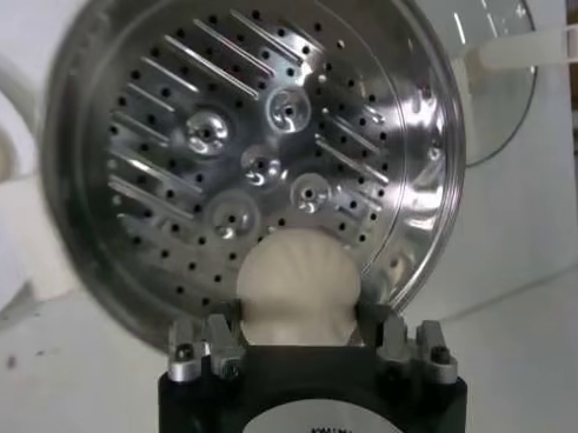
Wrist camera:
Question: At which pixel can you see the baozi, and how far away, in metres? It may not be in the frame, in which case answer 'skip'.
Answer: <297, 286>, 0.23 meters

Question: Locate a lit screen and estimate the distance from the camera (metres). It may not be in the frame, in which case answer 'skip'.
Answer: skip

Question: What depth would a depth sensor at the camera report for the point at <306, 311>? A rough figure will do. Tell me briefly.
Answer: The depth is 0.23 meters.

